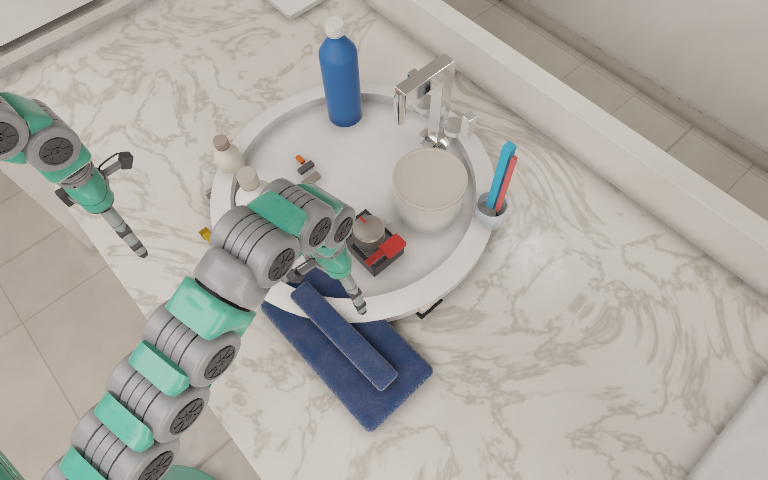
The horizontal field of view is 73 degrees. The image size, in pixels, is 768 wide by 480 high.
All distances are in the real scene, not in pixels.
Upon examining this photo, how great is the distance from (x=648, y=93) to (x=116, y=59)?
227.5 centimetres

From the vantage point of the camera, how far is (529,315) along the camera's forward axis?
1.111 m

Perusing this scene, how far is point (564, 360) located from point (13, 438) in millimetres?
1878

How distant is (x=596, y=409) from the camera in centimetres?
101.7

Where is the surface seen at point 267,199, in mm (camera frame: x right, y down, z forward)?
(-150, -52, 668)

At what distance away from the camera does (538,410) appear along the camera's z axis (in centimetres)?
101.8

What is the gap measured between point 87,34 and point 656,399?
1.782 m

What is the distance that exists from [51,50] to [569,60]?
2.237m

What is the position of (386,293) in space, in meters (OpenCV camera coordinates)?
(0.005, 0.113, 1.097)

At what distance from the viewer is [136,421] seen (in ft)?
1.977

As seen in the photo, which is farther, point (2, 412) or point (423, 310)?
point (2, 412)

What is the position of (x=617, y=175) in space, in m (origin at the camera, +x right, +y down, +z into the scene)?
(0.554, -0.153, 1.234)

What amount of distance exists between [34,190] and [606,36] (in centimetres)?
250.4

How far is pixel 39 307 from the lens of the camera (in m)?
2.046

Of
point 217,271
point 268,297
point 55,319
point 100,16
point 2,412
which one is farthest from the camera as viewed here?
point 55,319

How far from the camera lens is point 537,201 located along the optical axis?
124.7cm

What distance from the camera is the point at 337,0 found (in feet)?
5.275

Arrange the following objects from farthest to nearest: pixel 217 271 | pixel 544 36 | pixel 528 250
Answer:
pixel 544 36 > pixel 528 250 > pixel 217 271

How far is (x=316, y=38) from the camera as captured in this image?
1.529m

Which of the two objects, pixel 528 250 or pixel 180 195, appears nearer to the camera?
pixel 528 250

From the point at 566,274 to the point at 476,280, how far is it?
0.201 m

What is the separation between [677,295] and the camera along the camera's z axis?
1.126 meters

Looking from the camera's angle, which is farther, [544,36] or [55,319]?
[544,36]
